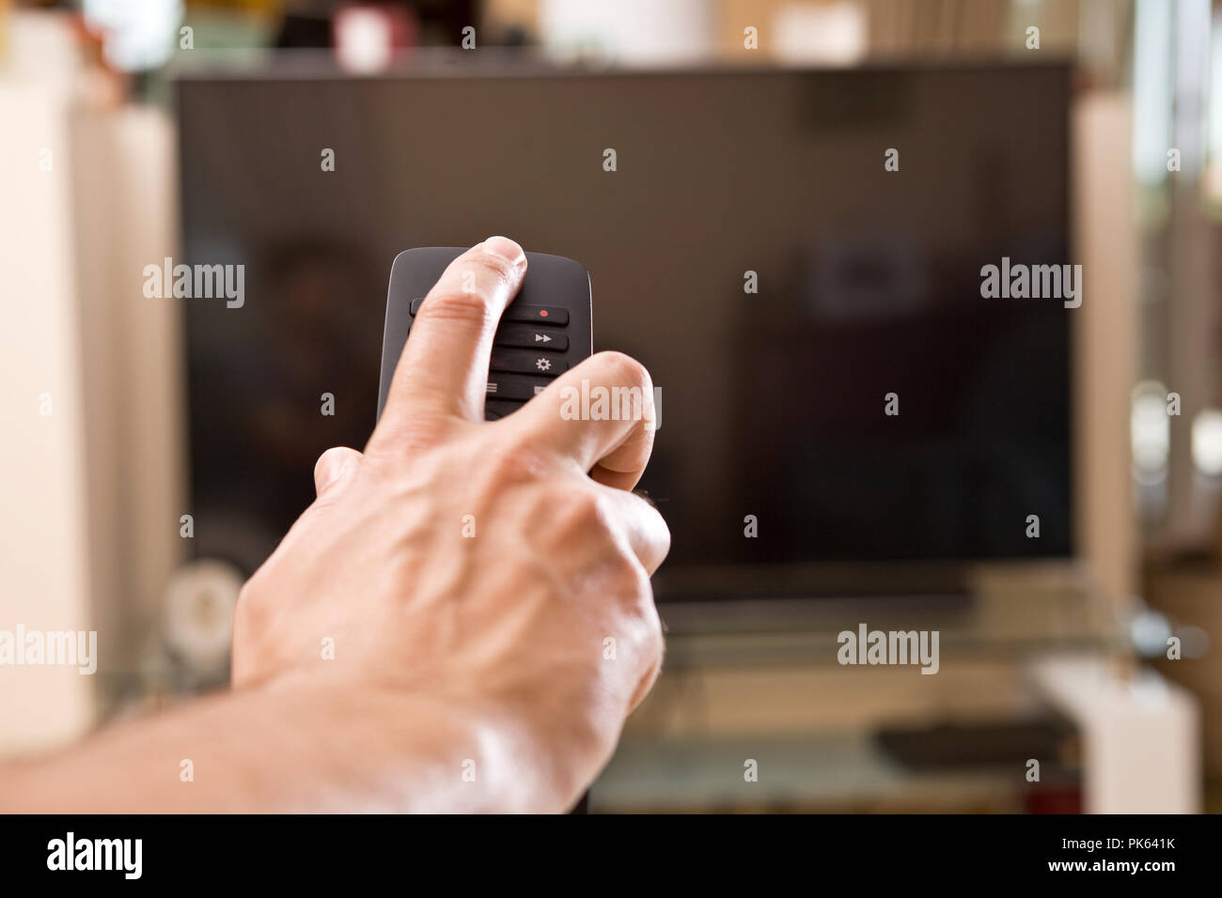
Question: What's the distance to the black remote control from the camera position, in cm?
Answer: 31.3

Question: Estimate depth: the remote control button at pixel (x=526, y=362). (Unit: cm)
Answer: 31.2

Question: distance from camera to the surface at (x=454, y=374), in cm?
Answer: 29.6

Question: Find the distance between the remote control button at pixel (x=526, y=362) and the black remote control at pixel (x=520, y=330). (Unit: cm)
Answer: 0.8

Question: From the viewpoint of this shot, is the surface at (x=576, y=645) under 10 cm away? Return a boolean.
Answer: false

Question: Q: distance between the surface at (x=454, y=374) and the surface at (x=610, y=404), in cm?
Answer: 3.5

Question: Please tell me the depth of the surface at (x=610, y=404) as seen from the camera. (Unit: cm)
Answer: 29.3

